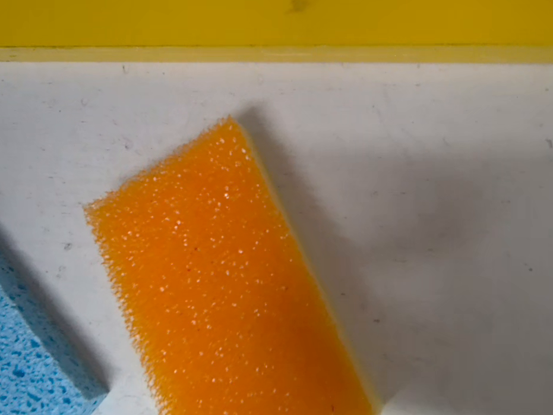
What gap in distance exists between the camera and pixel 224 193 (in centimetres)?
15.1

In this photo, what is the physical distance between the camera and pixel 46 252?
19.2 cm

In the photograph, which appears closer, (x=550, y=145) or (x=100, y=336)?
(x=550, y=145)

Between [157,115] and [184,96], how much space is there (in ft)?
0.05

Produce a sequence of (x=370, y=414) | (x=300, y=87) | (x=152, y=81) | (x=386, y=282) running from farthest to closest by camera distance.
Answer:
1. (x=152, y=81)
2. (x=300, y=87)
3. (x=386, y=282)
4. (x=370, y=414)

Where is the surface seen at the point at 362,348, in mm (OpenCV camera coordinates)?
(33, 50, 147)

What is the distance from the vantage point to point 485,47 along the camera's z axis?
141 mm

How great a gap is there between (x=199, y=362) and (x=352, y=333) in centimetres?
5.7

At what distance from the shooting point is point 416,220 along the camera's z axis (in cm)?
14.8

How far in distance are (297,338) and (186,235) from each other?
0.178 ft

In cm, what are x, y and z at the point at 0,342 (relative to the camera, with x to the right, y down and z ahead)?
(-11.1, 5.2, 17.4)

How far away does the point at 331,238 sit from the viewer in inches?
6.17

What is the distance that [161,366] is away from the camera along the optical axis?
147 mm

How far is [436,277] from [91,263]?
0.15 meters

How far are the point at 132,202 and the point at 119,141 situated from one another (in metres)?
0.04

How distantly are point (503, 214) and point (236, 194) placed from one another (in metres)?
0.10

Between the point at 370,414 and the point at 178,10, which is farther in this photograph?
the point at 178,10

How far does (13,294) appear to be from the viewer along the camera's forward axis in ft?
0.59

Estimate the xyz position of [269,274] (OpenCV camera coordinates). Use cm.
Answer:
(-0.2, 2.2, 14.2)

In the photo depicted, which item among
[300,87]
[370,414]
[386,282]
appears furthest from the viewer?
[300,87]

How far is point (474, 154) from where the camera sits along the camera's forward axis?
0.15m

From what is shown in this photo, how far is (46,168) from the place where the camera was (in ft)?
0.65
